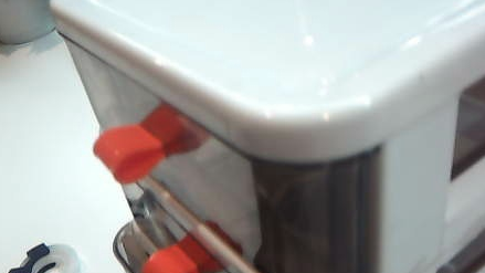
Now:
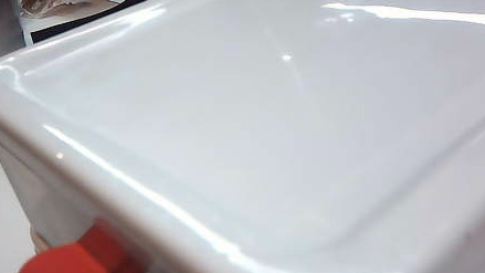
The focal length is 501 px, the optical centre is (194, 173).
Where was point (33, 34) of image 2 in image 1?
hidden
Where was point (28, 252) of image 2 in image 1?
[80, 200]
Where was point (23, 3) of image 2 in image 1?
out of view
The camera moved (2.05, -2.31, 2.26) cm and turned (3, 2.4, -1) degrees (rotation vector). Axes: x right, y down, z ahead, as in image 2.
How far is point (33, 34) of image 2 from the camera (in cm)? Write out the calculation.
Match in image 1: hidden, so can't triangulate
Depth by eye ≈ 98.4 cm
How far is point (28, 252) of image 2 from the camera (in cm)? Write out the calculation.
Match in image 1: (80, 200)
Lens distortion: small
With the camera's turn undone = (80, 200) rotated by (-3, -2.4, 1) degrees = (56, 225)
Parallax in x = 56 - 28 = 28 px
Pixels from centre = 56 - 194 = -138 px
Depth = (focal length × move right - pixels from centre × move ahead) / parallax = (501 × 2.05 - (-138) × 2.26) / 28 = (1027.05 - (-311.88)) / 28 = 1338.93 / 28 = 47.8 cm
